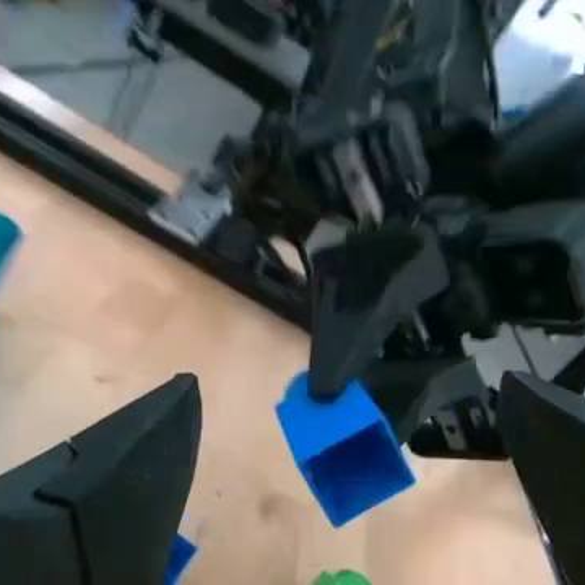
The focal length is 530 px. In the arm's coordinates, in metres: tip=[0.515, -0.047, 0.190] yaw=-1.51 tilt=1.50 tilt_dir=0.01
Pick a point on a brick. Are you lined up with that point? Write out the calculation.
Brick: at (342, 459)
Where the gripper would land if lowered straight down: below the image
Gap right in the image ≈ 0.036 m
Gap up in the image ≈ 0.047 m
Image right, in the arm's axes = (cos(yaw), sin(yaw)) = (cos(-1.51), sin(-1.51)) = (0.061, -0.998)
Image up, in the arm's axes = (-sin(yaw), cos(yaw)) = (0.998, 0.061)
Move = gap right × image right + gap up × image up = 0.036 × (0.061, -0.998) + 0.047 × (0.998, 0.061) = (0.049, -0.033) m
Goal = tip + move = (0.515, -0.047) + (0.049, -0.033) = (0.564, -0.080) m
Distance to move = √(0.049² + (-0.033)²) = 0.059 m
Lined up (within 0.02 m)? 0.059 ≥ 0.02, so no
